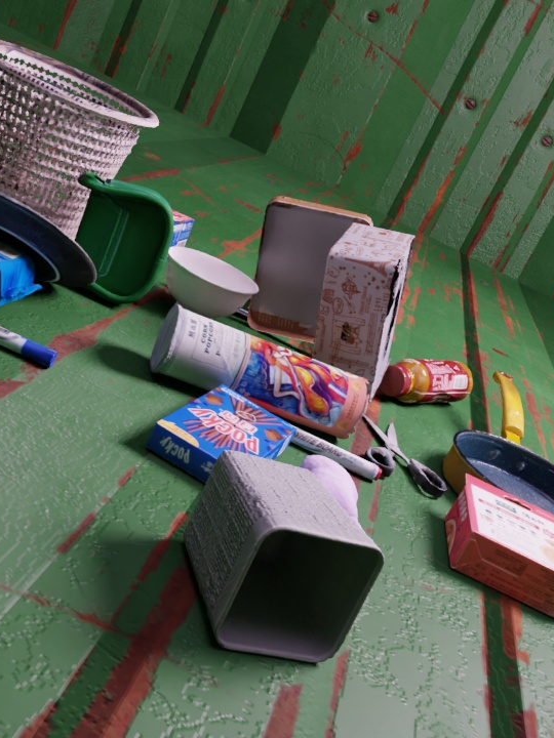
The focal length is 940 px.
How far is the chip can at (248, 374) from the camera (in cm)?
94.7
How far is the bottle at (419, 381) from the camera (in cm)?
122.7
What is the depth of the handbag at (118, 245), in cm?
104.7
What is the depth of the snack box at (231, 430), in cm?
82.8
